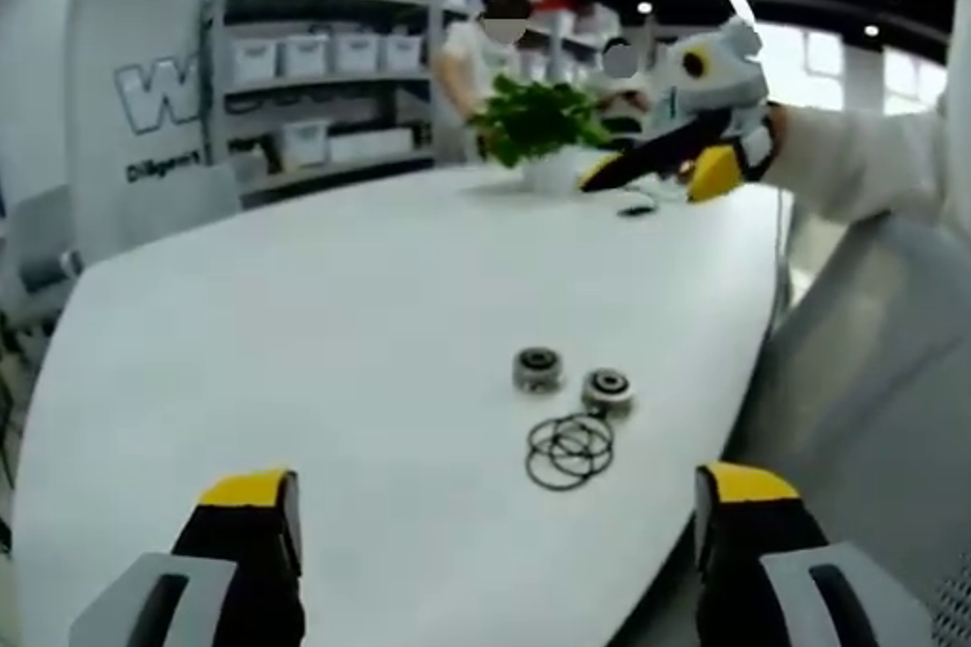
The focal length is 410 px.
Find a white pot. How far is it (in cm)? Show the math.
Position in the image: (549, 176)
Endpoints: (525, 185), (578, 167)
Apparent size = sqrt((578 - 525)^2 + (185 - 167)^2) = 56 px
Real size: about 14.4 cm
Depth = focal length * real size / apparent size = 410 * 14.4 / 56 = 105.4 cm
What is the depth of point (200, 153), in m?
1.99
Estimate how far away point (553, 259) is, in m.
0.58
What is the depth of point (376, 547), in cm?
18.8
